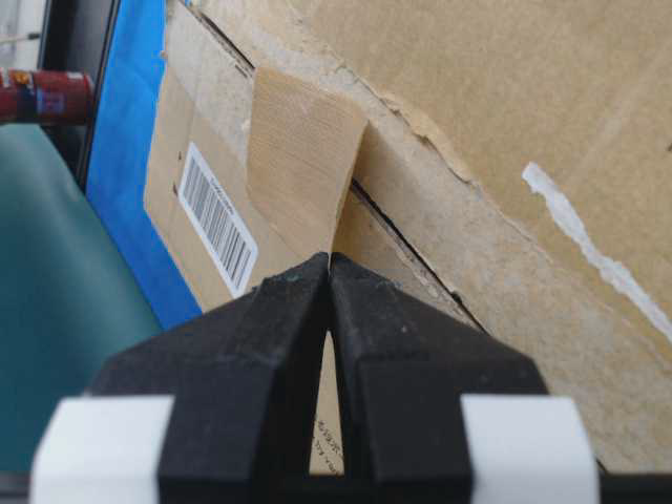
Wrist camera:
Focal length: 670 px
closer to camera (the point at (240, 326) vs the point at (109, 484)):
the point at (109, 484)
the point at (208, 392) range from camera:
6.9 cm
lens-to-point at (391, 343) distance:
8.2 cm
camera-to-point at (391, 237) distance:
17.2 cm
